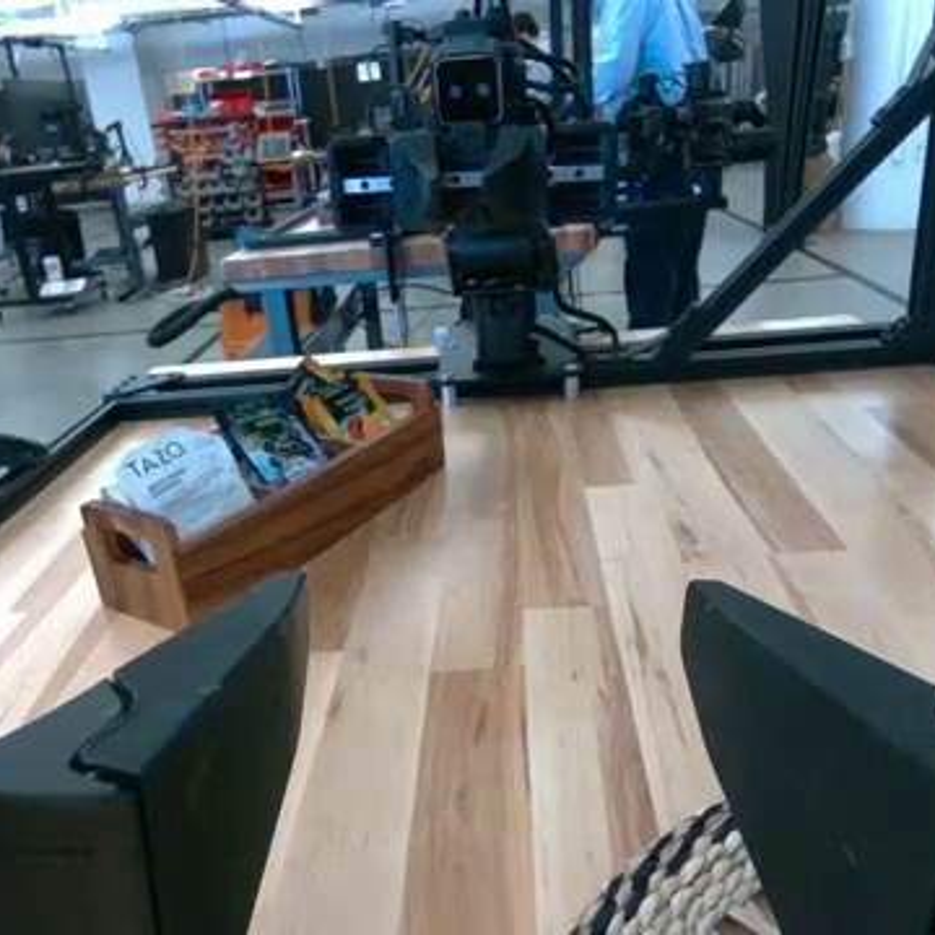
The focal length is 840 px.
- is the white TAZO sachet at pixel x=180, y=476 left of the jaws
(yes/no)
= yes
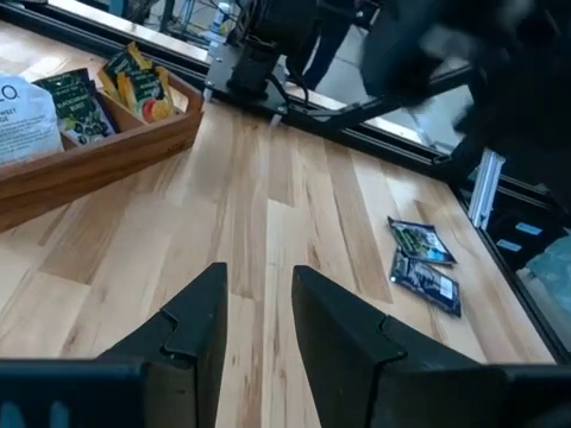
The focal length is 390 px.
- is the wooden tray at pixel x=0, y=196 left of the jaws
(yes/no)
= yes
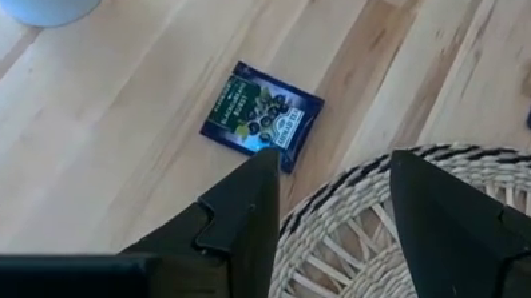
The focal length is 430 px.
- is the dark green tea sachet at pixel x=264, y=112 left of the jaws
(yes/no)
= yes
